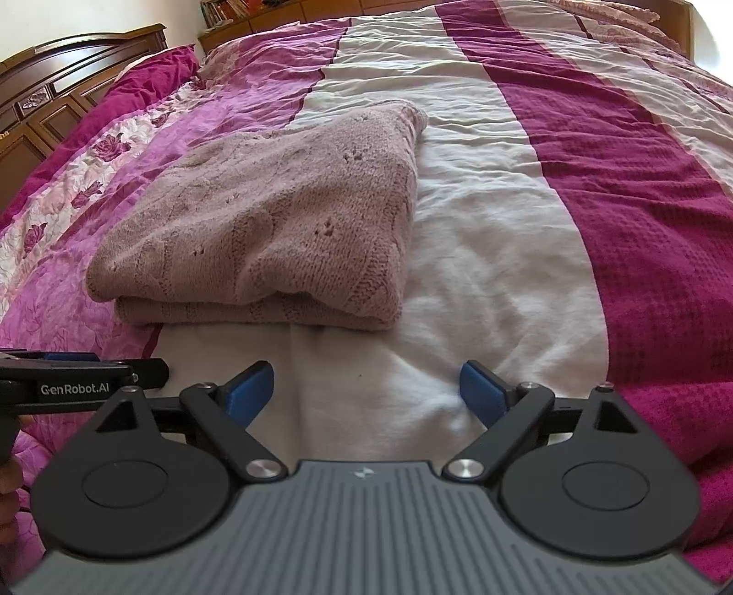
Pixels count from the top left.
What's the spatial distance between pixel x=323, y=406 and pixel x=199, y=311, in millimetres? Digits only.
104
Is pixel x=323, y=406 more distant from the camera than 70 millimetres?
yep
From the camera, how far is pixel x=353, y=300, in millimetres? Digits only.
154
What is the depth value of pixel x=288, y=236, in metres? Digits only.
0.157
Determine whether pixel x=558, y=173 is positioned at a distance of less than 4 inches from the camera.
nope
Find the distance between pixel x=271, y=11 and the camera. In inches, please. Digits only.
68.3
